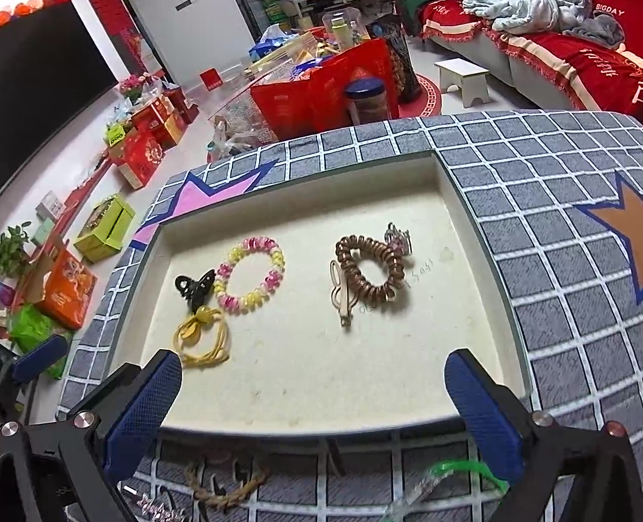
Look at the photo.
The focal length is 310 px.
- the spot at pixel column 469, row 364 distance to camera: 92 mm
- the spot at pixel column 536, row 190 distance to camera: 228 mm
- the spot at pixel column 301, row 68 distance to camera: 785 mm
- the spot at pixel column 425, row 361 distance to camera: 173 mm
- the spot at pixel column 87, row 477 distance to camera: 40 mm
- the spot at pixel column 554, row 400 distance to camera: 131 mm
